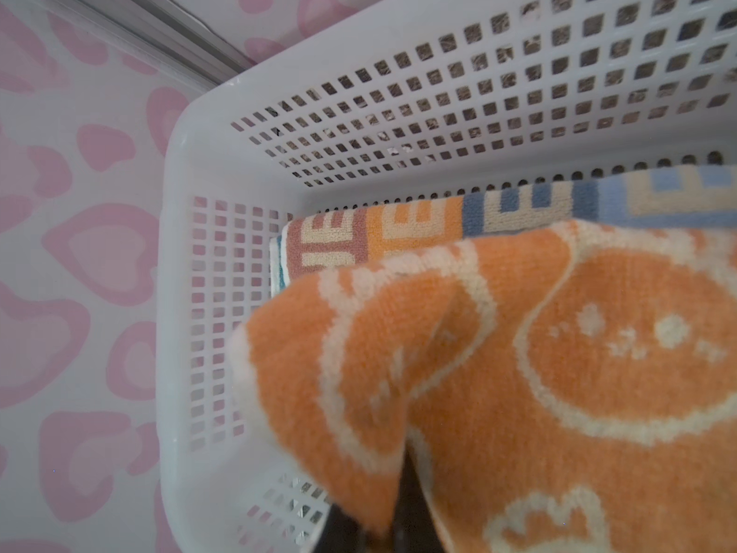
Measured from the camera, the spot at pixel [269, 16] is 27.3 cm away.
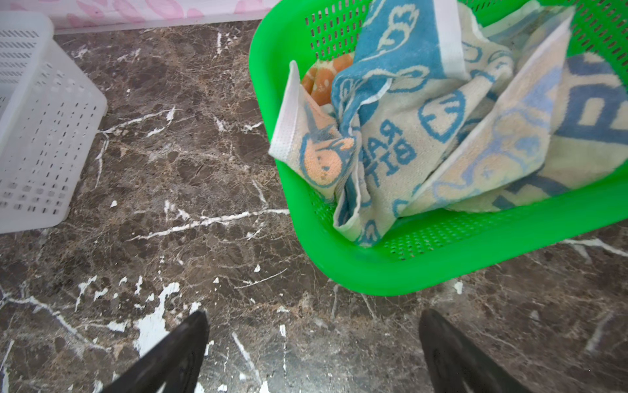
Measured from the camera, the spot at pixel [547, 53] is 15.7 cm away.
